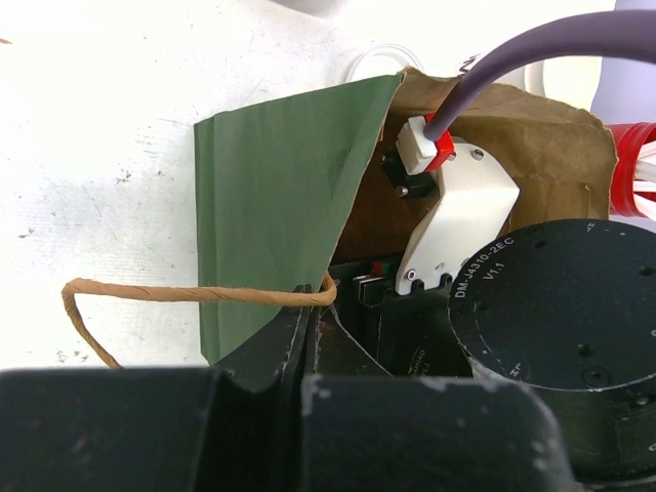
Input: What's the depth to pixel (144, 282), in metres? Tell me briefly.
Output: Its depth is about 0.339 m.
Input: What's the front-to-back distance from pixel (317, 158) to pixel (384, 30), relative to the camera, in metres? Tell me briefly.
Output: Around 0.245 m, I think.
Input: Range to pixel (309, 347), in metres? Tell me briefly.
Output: 0.090 m from the camera.
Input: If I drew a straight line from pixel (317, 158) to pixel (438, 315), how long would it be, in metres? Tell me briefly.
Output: 0.097 m
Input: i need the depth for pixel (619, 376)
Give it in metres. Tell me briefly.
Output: Its depth is about 0.092 m.
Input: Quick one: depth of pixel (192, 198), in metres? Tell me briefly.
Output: 0.346 m from the camera.
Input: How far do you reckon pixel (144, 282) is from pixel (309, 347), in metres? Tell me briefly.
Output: Around 0.291 m, point to point.
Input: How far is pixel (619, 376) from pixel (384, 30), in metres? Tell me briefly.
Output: About 0.402 m apart.
